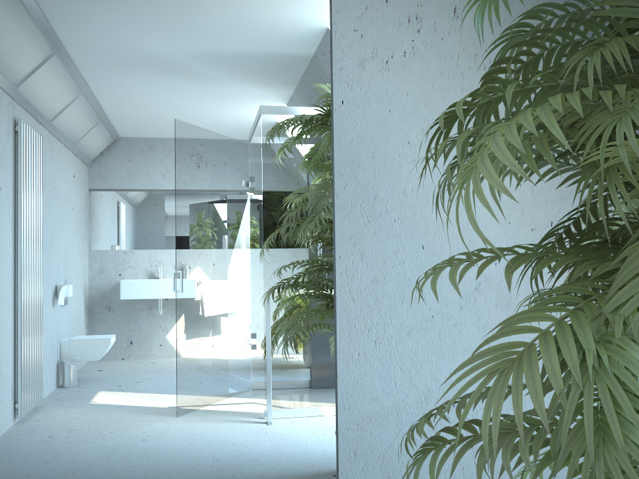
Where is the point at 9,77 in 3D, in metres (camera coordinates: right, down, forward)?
(-0.91, -0.47, 1.79)

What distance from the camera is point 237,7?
1.93 meters

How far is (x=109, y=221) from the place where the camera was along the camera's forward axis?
6.00 feet

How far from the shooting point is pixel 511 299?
6.72ft

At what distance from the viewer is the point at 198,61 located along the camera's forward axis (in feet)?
6.23

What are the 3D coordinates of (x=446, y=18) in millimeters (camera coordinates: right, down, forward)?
(416, -726, 2045)

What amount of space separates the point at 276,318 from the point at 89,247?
0.60 meters

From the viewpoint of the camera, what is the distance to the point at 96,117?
1.83m

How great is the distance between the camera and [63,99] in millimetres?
1819

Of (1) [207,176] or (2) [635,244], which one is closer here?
(2) [635,244]

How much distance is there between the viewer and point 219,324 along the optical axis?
73.9 inches

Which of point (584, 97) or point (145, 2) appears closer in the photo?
point (584, 97)

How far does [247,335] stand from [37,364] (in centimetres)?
61

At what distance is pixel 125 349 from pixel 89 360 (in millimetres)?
107

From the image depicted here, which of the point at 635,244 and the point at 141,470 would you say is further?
the point at 141,470

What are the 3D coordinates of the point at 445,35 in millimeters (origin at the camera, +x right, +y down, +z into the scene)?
(413, -668, 2042)

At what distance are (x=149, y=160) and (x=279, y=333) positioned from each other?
660 millimetres

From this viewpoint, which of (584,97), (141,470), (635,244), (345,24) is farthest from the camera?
(345,24)

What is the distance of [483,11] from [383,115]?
714mm

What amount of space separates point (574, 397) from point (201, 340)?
1.34m

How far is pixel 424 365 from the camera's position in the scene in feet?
6.50

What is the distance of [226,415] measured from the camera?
1.87m

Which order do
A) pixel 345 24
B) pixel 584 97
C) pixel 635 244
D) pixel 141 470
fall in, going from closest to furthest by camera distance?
pixel 635 244 < pixel 584 97 < pixel 141 470 < pixel 345 24
